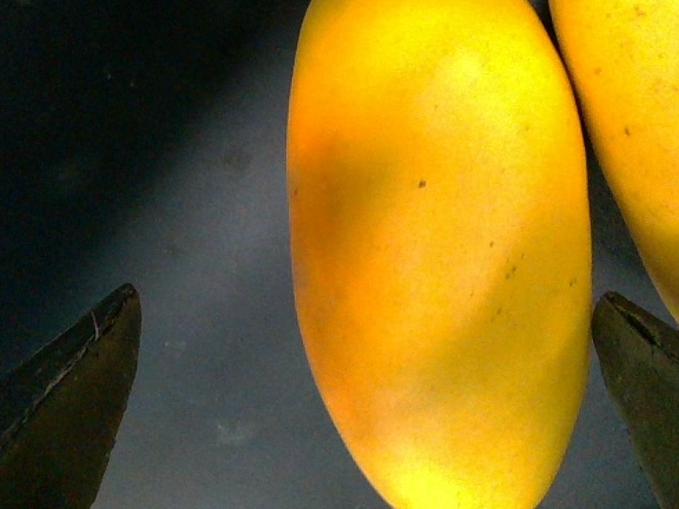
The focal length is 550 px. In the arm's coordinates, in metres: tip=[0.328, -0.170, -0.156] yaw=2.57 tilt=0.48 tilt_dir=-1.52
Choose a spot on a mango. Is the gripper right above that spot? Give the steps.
Mango: pixel (440, 220)
Where the gripper would land: (364, 308)
Offset right in the image ≈ 0.013 m
Offset up in the image ≈ 0.019 m
Image right, in the arm's axes = (cos(yaw), sin(yaw)) = (cos(2.57), sin(2.57)) = (-0.841, 0.541)
Image up, in the arm's axes = (-sin(yaw), cos(yaw)) = (-0.541, -0.841)
Move = offset right × image right + offset up × image up = 0.013 × (-0.841, 0.541) + 0.019 × (-0.541, -0.841) = (-0.021, -0.009) m
Target = tip + move = (0.328, -0.170) + (-0.021, -0.009) = (0.307, -0.179) m
Length of the move = √((-0.021)² + (-0.009)²) = 0.023 m
Lined up (within 0.02 m)? 0.023 ≥ 0.02, so no
